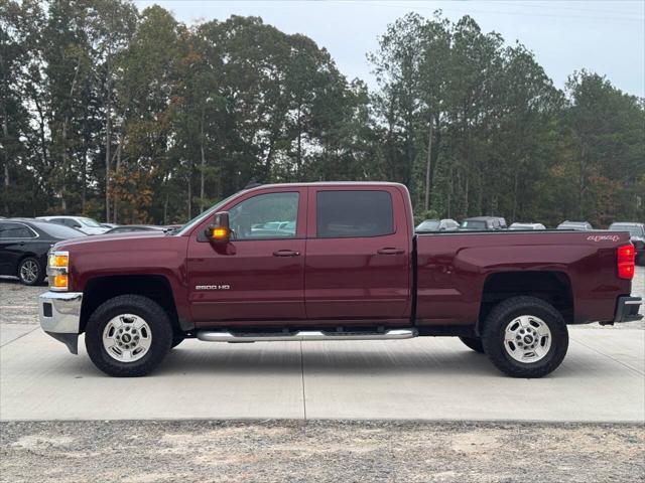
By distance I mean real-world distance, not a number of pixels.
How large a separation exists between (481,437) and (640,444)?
45.9 inches

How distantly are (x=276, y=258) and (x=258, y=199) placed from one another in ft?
2.21

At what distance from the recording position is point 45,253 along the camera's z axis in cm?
1731

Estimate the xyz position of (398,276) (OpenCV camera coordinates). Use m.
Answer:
(0.75, 0.34, 7.56)

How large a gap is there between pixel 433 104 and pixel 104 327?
5468 cm

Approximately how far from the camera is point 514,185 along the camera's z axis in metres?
70.5

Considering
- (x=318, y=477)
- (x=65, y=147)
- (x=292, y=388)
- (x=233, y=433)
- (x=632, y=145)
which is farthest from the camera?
(x=632, y=145)

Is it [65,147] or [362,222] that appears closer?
[362,222]

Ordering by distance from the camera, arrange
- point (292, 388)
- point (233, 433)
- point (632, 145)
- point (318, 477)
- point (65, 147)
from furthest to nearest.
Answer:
point (632, 145), point (65, 147), point (292, 388), point (233, 433), point (318, 477)

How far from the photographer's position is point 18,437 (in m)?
5.73

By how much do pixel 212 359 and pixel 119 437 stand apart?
3.05m

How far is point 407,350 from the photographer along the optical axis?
368 inches

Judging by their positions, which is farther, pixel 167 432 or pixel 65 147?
pixel 65 147

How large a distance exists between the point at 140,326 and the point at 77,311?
0.64 m

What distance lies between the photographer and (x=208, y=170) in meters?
63.5

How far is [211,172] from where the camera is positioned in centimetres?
6400

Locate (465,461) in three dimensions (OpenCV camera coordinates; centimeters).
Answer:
(97, 150, 518)

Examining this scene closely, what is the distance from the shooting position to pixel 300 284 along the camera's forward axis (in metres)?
7.54

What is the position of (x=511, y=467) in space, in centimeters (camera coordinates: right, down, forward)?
(125, 150, 505)

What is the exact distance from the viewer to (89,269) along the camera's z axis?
24.8 feet

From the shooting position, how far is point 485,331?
7.75m

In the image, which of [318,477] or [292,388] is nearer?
[318,477]

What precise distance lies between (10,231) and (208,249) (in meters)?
11.7
